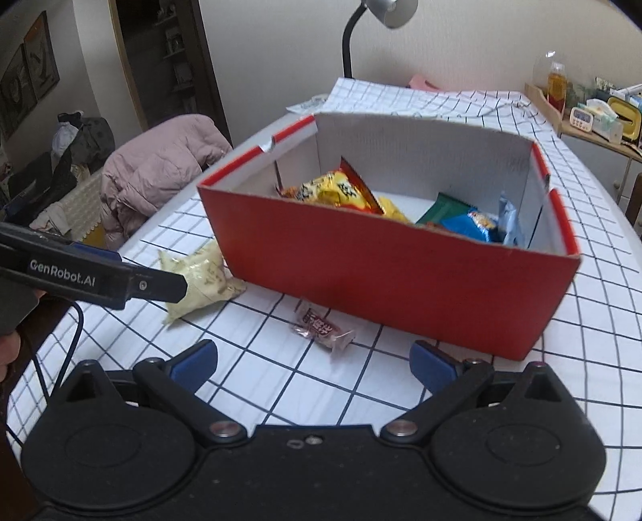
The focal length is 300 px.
What is the depth value of the spot at pixel (x=122, y=137)? Use inches. Roughly is fine.
=> 63 inches.
Please determine whether the spot at pixel (x=426, y=295) is closer to the camera than the spot at pixel (x=423, y=368).
=> Nope.
How far from the camera would you say the spot at pixel (x=547, y=294) is? Use inches. Roughly is fine.
=> 5 inches.
